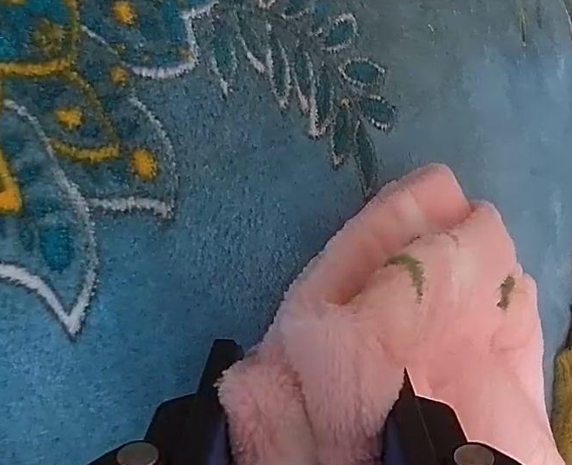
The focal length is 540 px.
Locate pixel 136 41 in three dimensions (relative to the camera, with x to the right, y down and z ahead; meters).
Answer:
(-0.040, -0.051, 0.133)

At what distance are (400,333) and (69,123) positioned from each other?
9.1cm

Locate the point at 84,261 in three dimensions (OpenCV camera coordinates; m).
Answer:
(-0.048, 0.007, 0.122)

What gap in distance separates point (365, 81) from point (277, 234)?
0.079 meters

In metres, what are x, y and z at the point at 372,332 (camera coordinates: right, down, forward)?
(0.018, 0.020, 0.106)

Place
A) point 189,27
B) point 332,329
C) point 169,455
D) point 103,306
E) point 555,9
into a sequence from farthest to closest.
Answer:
point 555,9 > point 189,27 > point 103,306 > point 332,329 > point 169,455

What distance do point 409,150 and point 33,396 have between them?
0.176m

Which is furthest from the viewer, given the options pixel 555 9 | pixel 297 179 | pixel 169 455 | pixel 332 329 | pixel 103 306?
pixel 555 9

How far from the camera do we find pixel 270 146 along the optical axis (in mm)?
168

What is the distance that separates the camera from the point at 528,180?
1.057ft

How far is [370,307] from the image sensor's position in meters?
0.113

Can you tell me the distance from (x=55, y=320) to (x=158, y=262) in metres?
0.032

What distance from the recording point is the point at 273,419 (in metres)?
0.098

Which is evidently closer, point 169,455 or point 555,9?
point 169,455

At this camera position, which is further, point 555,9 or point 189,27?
point 555,9

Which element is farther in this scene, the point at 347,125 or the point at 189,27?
the point at 347,125

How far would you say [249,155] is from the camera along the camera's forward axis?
161 millimetres

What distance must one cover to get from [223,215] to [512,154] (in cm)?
22.3

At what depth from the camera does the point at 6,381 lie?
10.6 centimetres

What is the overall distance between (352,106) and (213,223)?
0.263 ft

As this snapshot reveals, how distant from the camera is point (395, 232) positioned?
0.136 m

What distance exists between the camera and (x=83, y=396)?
0.392 ft

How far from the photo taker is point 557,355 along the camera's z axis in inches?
14.19
